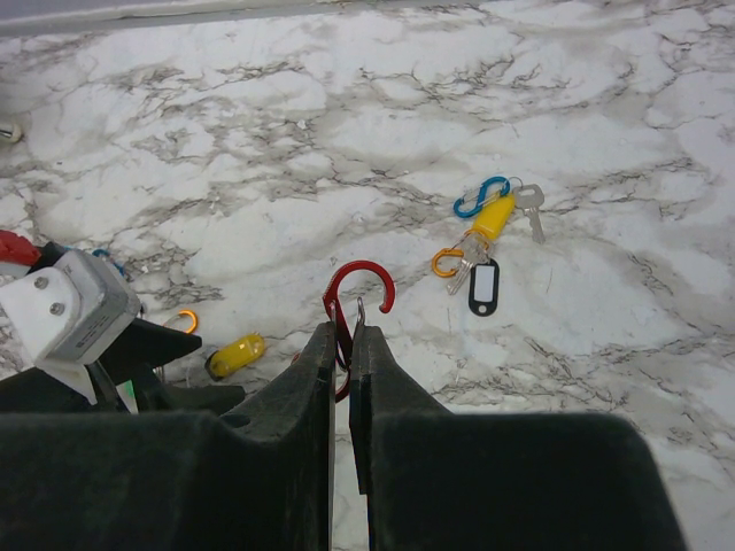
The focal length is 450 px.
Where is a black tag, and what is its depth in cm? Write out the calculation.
Pixel: (486, 274)
Opposite edges: (482, 316), (485, 264)
Size in pixels = sqrt((485 - 482)^2 + (316 - 264)^2) = 52 px
Physical size: about 4.2 cm
Distance = focal length * physical size / size in pixels = 450 * 4.2 / 52 = 36.3 cm
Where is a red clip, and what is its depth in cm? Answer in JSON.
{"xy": [16, 249], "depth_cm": 20.5}
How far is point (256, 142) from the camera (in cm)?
45.0
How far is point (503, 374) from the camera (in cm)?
33.6
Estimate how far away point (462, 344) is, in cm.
34.9
